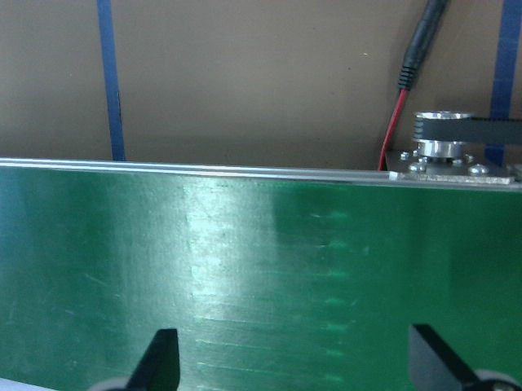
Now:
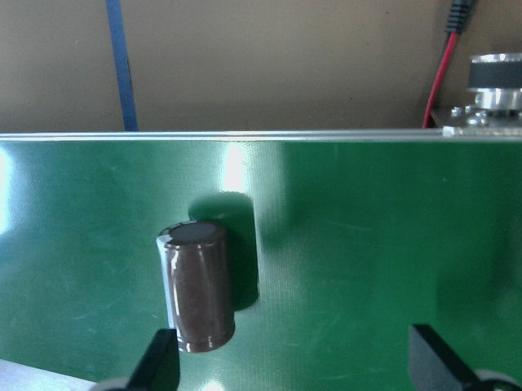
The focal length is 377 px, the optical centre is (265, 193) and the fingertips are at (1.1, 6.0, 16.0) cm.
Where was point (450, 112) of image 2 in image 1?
[400, 156]
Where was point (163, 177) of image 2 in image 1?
[149, 205]
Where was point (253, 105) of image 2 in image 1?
[234, 141]
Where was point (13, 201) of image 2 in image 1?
[2, 222]
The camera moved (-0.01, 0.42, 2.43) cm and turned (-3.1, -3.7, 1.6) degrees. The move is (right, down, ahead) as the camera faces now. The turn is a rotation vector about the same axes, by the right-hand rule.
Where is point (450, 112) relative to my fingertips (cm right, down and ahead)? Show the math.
Same point in image 1: (400, 156)
Lens distortion: small
Corrected for the turn = (400, 156) rotated by (3.1, 3.7, -1.6) degrees = (428, 130)
Shift in x = 428 - 450 = -22 px
Pixels from centre = 428 - 265 = 163 px
Depth = (focal length · move right - pixels from centre · move ahead) / shift = (377 · (-0.01) - 163 · 2.43) / (-22) = (-3.77 - 396.09) / (-22) = -399.86 / (-22) = 18.2 cm
Right of the camera = (x - centre x) · depth / focal length = (450 - 265) · 18.2 / 377 = 8.9 cm
Down from the camera = (y - centre y) · depth / focal length = (112 - 193) · 18.2 / 377 = -3.9 cm
Offset = (right, down, depth) - fingertips = (8.9, -3.9, 18.2) - (1.1, 6.0, 16.0) = (7.8, -9.9, 2.2) cm
Between the fingers? no
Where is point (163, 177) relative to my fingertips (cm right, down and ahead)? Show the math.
Same point in image 1: (149, 205)
Lens distortion: small
Corrected for the turn = (149, 205) rotated by (3.1, 3.7, -1.6) degrees = (175, 187)
Shift in x = 175 - 163 = 12 px
Pixels from centre = 175 - 265 = -90 px
Depth = (focal length · move right - pixels from centre · move ahead) / shift = (377 · (-0.01) - (-90) · 2.43) / 12 = (-3.77 - (-218.7)) / 12 = 214.93 / 12 = 17.9 cm
Right of the camera = (x - centre x) · depth / focal length = (163 - 265) · 17.9 / 377 = -4.8 cm
Down from the camera = (y - centre y) · depth / focal length = (177 - 193) · 17.9 / 377 = -0.8 cm
Offset = (right, down, depth) - fingertips = (-4.8, -0.8, 17.9) - (1.1, 6.0, 16.0) = (-5.9, -6.8, 1.9) cm
Between the fingers? no
